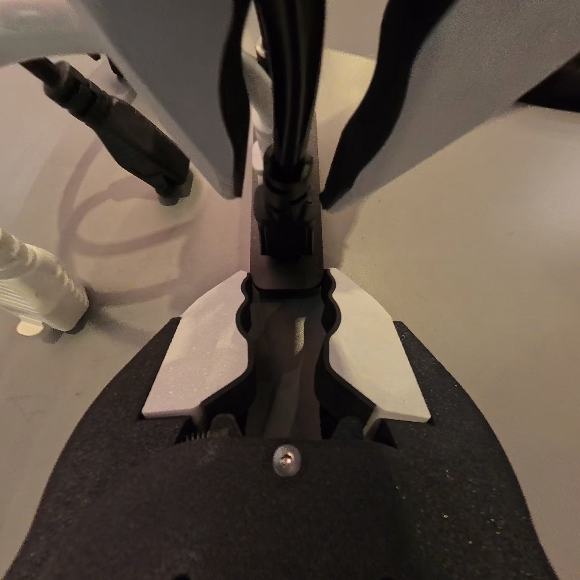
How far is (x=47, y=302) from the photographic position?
0.383 ft

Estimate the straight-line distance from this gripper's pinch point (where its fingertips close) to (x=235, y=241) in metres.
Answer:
0.042

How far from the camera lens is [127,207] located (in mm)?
159

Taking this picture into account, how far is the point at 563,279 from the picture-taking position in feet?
0.491

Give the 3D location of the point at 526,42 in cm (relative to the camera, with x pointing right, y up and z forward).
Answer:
(3.3, 3.5, 3.4)

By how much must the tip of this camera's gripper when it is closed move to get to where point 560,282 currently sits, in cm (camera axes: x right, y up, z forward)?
(16.7, -0.4, 0.5)

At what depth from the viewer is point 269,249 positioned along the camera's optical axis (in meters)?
0.110

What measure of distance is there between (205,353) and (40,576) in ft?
0.158

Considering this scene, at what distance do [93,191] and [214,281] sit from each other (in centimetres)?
10.5

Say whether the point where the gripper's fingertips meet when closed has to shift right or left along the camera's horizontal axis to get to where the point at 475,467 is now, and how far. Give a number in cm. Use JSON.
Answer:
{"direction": "right", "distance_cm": 4.1}

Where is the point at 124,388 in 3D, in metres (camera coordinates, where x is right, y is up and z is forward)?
(-0.045, -0.027, 0.067)

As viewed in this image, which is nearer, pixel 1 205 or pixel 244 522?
pixel 244 522

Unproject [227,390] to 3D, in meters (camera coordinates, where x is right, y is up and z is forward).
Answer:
(-0.017, -0.027, 0.067)

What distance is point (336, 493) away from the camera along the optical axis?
45mm

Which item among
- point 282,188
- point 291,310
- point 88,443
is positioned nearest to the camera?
point 88,443

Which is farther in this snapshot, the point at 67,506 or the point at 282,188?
the point at 282,188

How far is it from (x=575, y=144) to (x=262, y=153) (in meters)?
0.231

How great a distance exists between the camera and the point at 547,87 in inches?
6.81

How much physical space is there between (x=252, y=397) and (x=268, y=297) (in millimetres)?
66

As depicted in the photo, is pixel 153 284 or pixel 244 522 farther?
pixel 153 284

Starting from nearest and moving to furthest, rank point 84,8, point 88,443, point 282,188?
point 84,8 < point 88,443 < point 282,188

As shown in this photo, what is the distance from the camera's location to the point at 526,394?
0.438 ft

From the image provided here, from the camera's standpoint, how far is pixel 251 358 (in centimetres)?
7.6

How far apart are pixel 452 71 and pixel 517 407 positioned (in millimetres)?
168

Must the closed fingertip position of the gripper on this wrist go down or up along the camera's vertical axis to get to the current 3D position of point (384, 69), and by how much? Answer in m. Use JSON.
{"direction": "up", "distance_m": 0.031}

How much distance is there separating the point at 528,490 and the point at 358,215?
171 mm

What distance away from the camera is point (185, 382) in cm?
6.8
